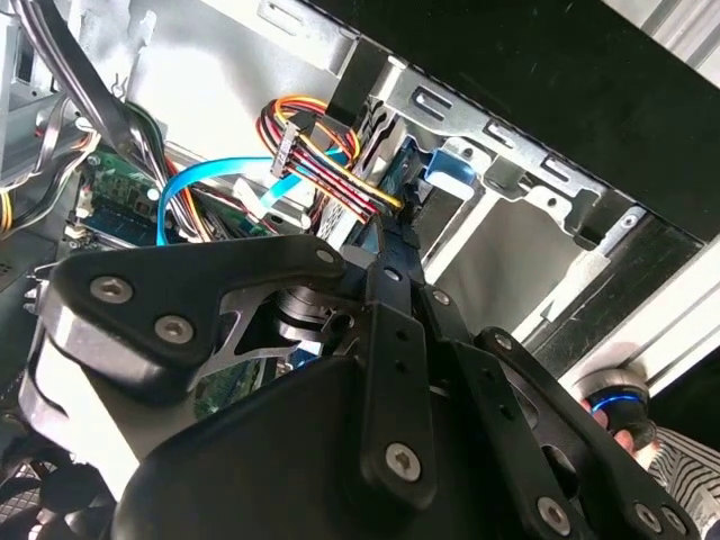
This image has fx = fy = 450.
Operator: The point at (323, 474) or the point at (489, 312): which one is farther away from the camera?
Options: the point at (323, 474) | the point at (489, 312)
Robot: the point at (489, 312)
Operator: In terms of depth, which comes first from the camera: the point at (621, 255) or the point at (566, 264)?
Options: the point at (621, 255) | the point at (566, 264)
Robot: the point at (621, 255)
Operator: Give the range difference of the point at (203, 133) relative to the point at (649, 196).
Options: 5 centimeters | 16 centimeters | 9 centimeters
Robot: 16 centimeters
Operator: I'd like the distance from the camera to the point at (50, 200).
Options: 68 centimeters | 45 centimeters | 101 centimeters | 30 centimeters
Robot: 30 centimeters
